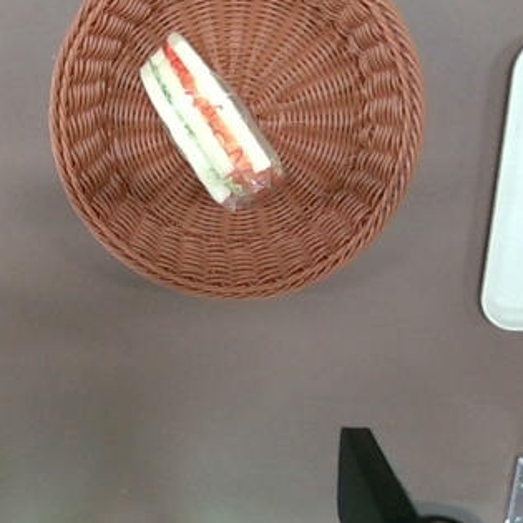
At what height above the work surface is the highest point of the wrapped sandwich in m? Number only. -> 0.130
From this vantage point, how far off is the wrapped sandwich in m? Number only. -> 0.447
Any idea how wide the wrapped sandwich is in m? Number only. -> 0.054
